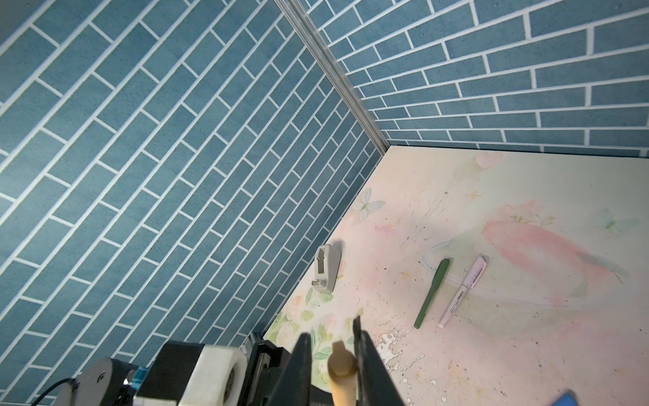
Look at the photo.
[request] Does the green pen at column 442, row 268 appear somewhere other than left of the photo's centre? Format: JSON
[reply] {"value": "yes"}
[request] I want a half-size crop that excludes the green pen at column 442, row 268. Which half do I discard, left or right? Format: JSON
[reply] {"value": "right"}
